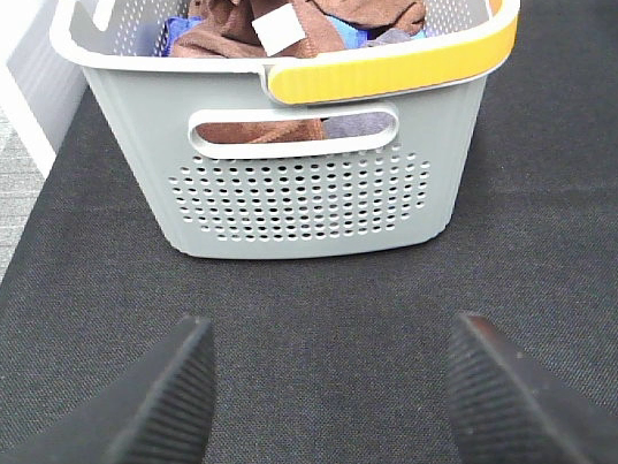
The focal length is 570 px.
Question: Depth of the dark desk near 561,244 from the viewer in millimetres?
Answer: 437 mm.

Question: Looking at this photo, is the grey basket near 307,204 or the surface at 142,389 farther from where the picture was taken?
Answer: The grey basket near 307,204.

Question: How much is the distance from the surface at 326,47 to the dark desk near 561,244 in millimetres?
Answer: 251 mm.

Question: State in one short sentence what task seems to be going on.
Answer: A gripper seems to be handling cloths or laundry kept in a basket.

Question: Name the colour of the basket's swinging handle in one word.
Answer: Yellow

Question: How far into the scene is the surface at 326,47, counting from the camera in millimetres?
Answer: 484 mm.

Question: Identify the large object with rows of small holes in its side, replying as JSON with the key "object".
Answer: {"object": "laundry basket"}

